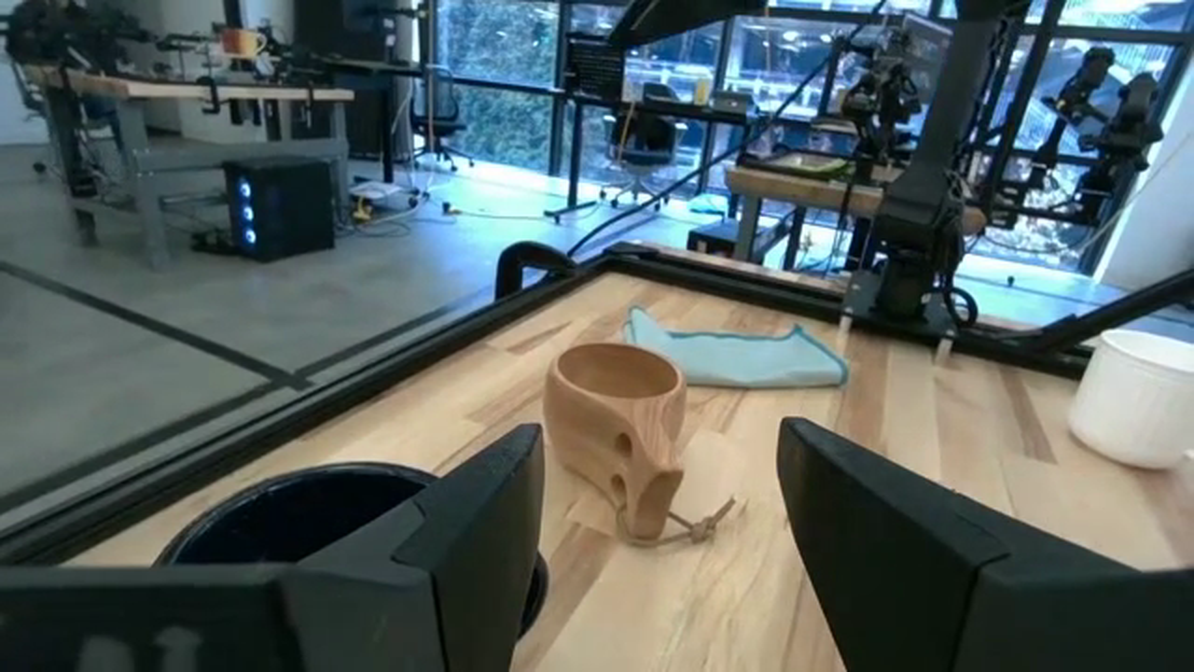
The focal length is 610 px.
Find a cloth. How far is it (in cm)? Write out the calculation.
Location: (722, 361)
Edges: (628, 342), (848, 368)
Span in pixels = sqrt((848 - 628)**2 + (368 - 342)**2) = 222 px
Actual span ~ 20.9 cm
Depth = focal length * actual span / span in pixels = 610 * 20.9 / 222 = 57.4 cm
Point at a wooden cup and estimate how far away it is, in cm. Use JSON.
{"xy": [616, 370], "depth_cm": 43.1}
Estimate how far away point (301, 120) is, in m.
3.347
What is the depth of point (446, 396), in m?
0.474
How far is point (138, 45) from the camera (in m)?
2.722
